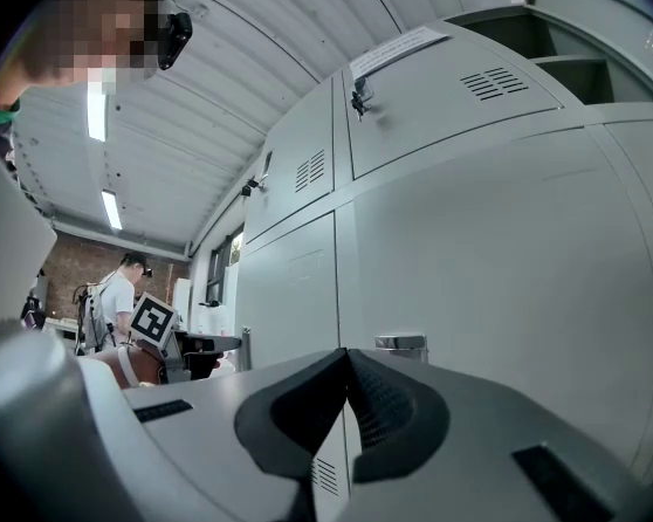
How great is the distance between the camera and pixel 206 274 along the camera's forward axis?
3360 mm

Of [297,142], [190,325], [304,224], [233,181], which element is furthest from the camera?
[190,325]

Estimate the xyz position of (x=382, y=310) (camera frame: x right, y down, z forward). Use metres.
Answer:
(0.049, 0.044, 0.148)

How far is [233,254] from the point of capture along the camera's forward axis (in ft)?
9.378

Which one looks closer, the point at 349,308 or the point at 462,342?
the point at 462,342

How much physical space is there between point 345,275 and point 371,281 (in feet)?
0.103

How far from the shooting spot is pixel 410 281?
136 millimetres

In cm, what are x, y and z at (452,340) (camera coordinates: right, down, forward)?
(9.1, 5.8, 10.4)

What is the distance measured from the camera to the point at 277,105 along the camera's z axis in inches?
49.88

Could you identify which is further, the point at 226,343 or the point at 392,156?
the point at 226,343

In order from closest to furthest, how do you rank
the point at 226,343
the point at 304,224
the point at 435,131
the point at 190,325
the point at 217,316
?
the point at 435,131
the point at 304,224
the point at 226,343
the point at 217,316
the point at 190,325

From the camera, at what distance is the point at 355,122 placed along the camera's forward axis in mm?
232

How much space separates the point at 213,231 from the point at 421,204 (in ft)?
11.389

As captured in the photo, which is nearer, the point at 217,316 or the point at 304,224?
the point at 304,224

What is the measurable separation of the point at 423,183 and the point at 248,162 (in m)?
2.240

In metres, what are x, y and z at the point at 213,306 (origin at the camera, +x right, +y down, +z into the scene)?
(-0.965, 0.376, 1.377)

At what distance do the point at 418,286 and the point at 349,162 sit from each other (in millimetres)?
183

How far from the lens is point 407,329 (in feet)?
0.423

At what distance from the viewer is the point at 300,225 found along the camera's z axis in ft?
0.853

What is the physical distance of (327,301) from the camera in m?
0.194

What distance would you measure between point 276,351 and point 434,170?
0.975 ft

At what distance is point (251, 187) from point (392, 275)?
38.1cm

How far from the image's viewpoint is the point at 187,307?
2856 millimetres
